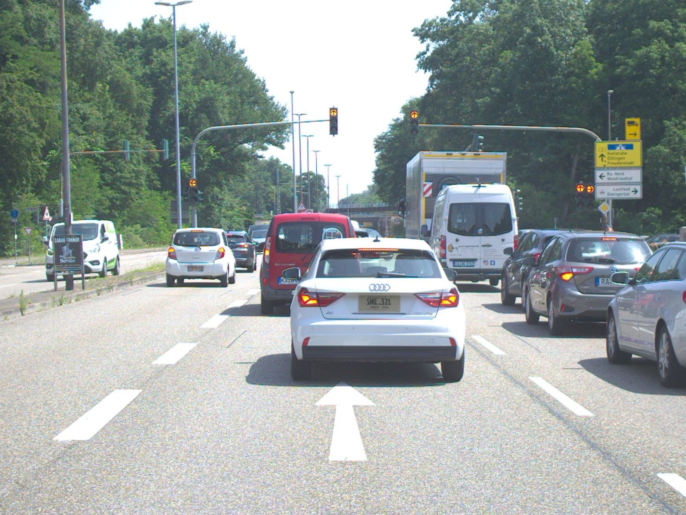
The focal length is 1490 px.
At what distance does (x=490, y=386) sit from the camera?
46.8ft

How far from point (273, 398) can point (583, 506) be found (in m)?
5.51

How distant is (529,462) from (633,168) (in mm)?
52781

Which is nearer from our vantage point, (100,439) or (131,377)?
(100,439)

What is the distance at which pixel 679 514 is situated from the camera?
7999 mm

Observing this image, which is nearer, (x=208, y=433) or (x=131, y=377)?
(x=208, y=433)

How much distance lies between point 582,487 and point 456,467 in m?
1.06

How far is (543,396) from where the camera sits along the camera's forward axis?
44.0ft

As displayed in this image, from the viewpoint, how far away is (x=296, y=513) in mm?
8030

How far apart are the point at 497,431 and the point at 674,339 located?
12.3 feet

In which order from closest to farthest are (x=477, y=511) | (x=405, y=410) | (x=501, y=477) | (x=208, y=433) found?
1. (x=477, y=511)
2. (x=501, y=477)
3. (x=208, y=433)
4. (x=405, y=410)

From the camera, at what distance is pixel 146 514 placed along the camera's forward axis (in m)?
7.92

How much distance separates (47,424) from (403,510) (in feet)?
13.8

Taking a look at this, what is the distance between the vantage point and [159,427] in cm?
1129

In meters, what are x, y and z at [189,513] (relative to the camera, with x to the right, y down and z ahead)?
(-0.82, 1.37, 8.01)

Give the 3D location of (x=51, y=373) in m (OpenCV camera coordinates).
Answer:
(-2.98, 1.17, 15.20)

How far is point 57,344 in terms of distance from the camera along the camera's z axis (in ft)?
61.2

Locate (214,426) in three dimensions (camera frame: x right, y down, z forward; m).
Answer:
(-0.97, 1.27, 11.24)

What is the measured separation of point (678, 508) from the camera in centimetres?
812

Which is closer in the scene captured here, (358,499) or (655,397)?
(358,499)

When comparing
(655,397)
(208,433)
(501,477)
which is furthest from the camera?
(655,397)

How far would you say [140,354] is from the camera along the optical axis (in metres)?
17.5

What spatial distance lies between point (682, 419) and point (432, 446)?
2.72 meters
